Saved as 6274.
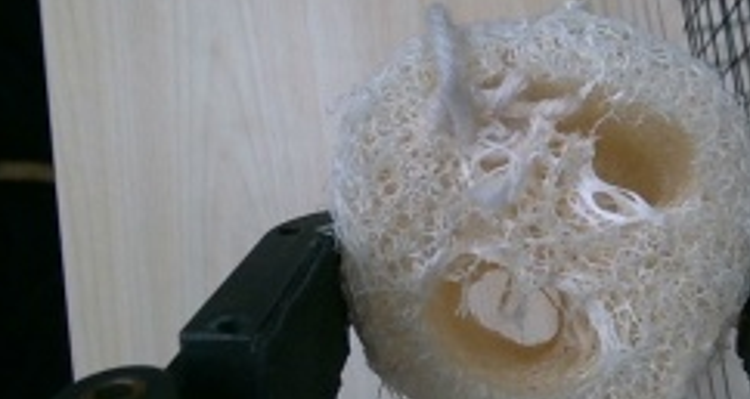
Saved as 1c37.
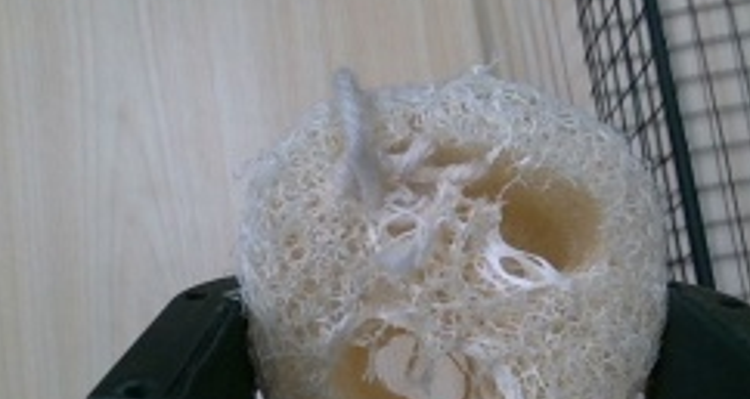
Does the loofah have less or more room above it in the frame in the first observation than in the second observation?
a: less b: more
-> a
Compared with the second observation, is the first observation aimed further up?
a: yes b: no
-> b
